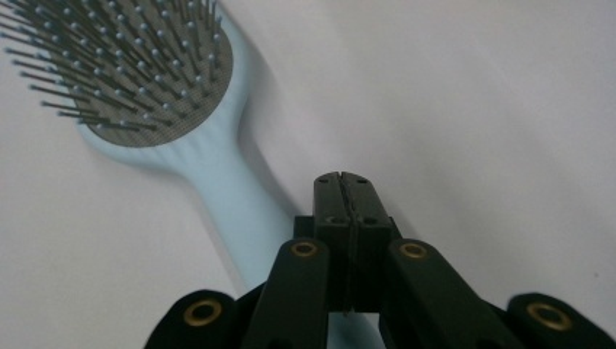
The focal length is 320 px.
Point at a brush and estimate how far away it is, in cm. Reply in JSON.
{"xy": [135, 63], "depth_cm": 9.8}
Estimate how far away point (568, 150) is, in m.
0.130
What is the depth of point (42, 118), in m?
0.137
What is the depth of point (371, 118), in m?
0.135
